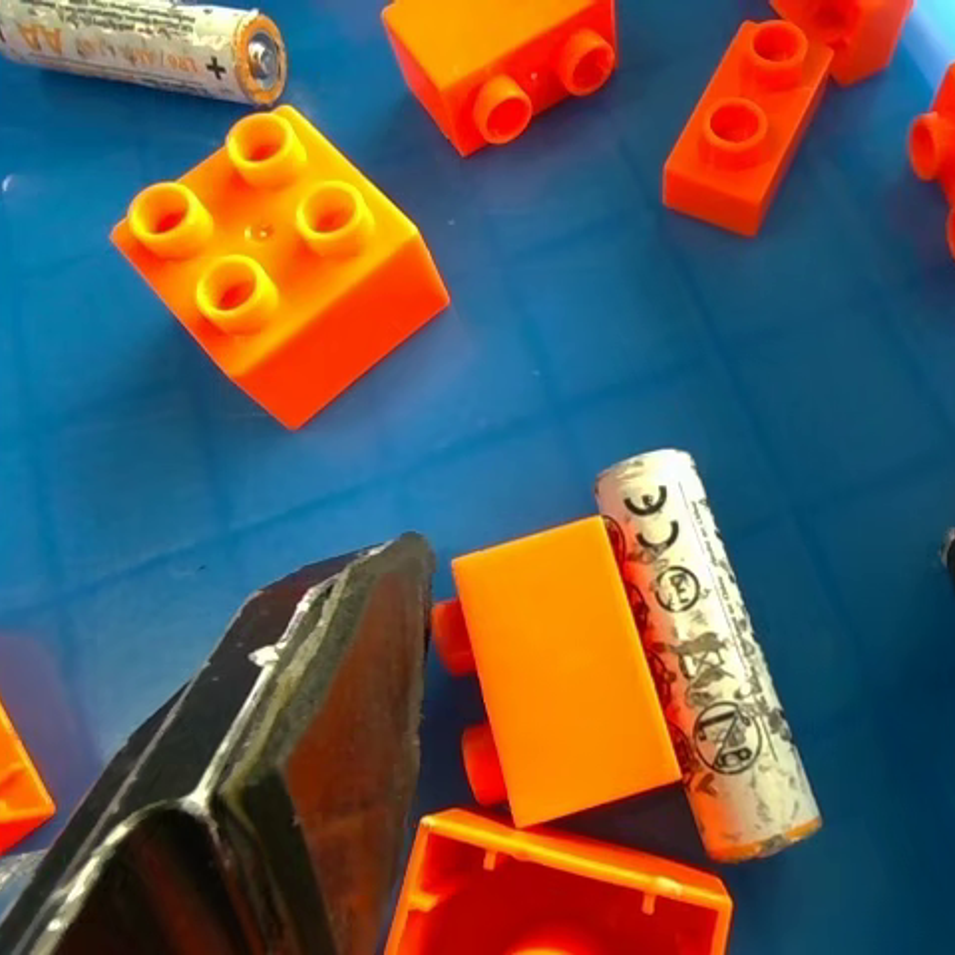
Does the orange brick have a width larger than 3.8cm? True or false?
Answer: false
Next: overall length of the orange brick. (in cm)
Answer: 3.0cm
